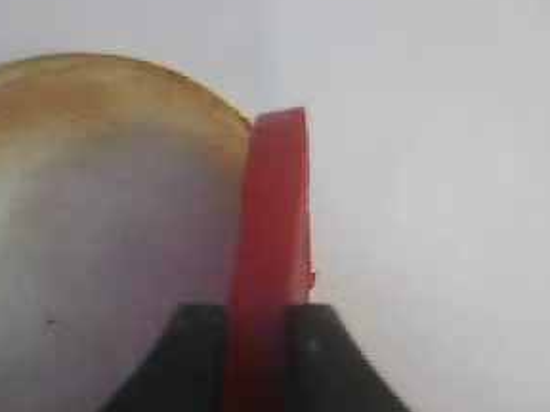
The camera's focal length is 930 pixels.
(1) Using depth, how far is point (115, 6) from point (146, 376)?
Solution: About 125 mm
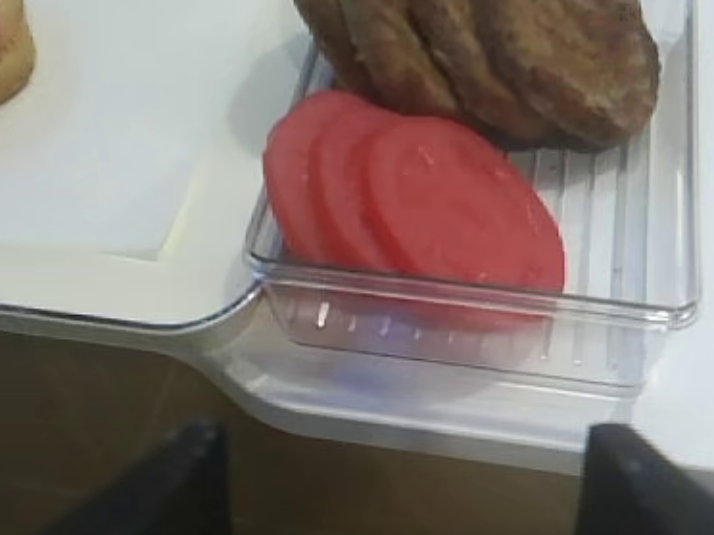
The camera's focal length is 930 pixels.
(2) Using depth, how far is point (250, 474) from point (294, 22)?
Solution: About 873 mm
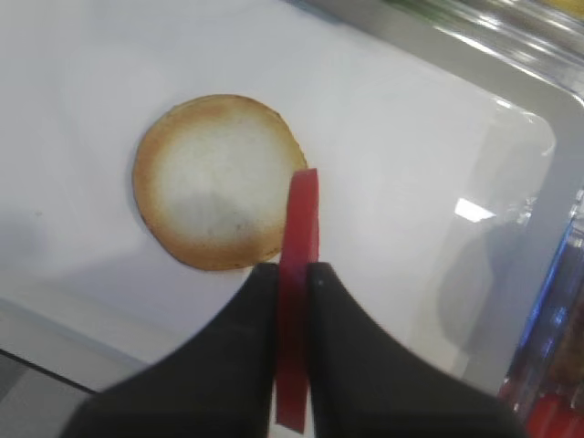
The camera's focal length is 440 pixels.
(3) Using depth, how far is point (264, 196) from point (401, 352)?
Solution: About 170 mm
